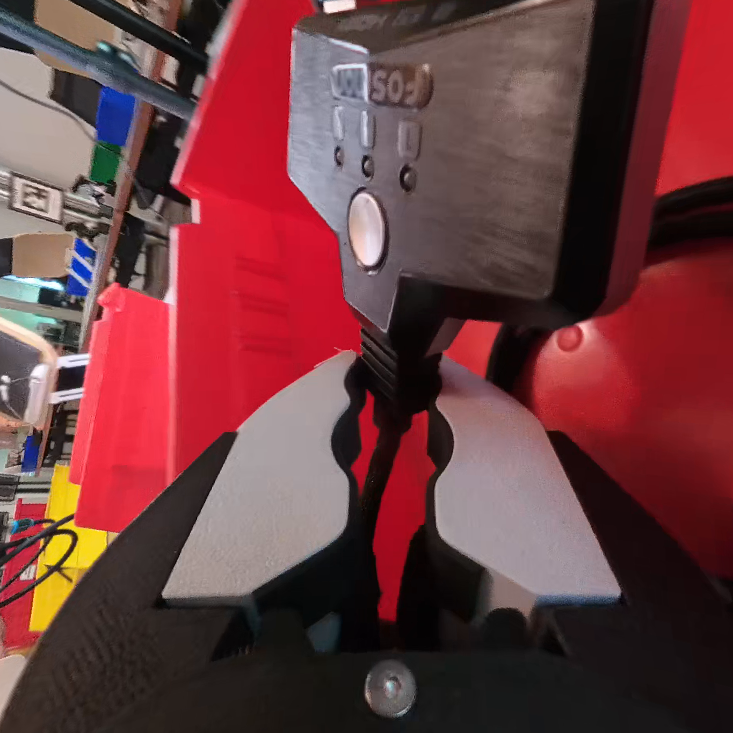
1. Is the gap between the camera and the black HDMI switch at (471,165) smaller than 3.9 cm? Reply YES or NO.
NO.
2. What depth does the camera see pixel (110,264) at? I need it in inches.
Around 87.3 in.
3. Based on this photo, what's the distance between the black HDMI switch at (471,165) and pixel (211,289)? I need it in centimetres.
Around 15.7 cm.
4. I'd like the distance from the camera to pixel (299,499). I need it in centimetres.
Around 7.8 cm.
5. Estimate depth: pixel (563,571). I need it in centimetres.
Around 6.2 cm.
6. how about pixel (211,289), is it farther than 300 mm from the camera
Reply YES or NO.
NO.
